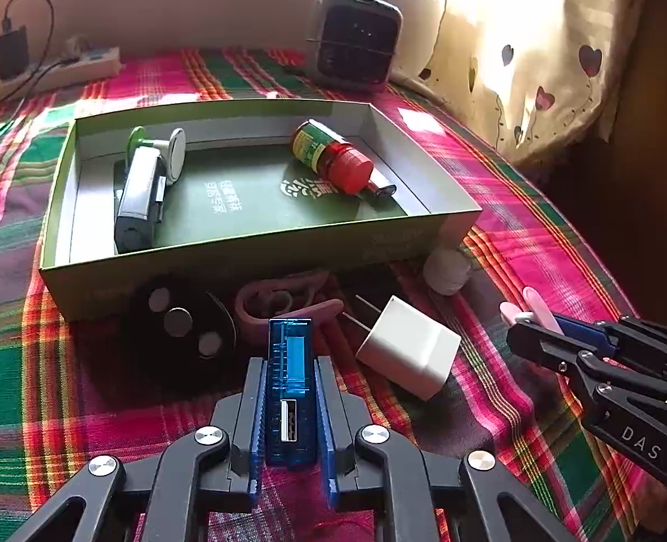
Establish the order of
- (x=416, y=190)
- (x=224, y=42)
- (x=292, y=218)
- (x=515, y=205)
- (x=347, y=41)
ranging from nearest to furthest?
(x=292, y=218), (x=416, y=190), (x=515, y=205), (x=347, y=41), (x=224, y=42)

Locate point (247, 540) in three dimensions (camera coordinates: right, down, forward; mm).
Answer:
(-26, 94, 92)

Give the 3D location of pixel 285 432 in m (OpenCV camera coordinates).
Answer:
(-0.015, 0.053, 0.104)

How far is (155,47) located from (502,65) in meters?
0.593

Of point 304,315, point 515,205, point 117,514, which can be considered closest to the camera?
point 117,514

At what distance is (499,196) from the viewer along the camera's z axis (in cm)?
32.0

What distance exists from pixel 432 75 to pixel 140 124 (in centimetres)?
59.3

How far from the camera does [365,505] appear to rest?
0.067 metres

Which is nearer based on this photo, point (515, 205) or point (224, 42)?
point (515, 205)

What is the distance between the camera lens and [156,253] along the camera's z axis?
11.9 centimetres

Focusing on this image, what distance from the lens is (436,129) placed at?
0.405 metres

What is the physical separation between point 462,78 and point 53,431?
747 millimetres

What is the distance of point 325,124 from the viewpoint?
280 mm

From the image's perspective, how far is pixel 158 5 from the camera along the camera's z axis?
1.192 ft

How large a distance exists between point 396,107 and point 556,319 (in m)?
0.351

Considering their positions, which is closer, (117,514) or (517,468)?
(117,514)

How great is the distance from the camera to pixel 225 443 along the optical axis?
0.073 m

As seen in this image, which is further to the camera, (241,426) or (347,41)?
(347,41)

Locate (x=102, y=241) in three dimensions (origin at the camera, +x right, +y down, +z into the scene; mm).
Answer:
(-122, -17, 155)

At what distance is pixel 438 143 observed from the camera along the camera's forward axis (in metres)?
0.370

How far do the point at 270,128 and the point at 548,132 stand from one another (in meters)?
0.569

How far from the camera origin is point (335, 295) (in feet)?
0.583
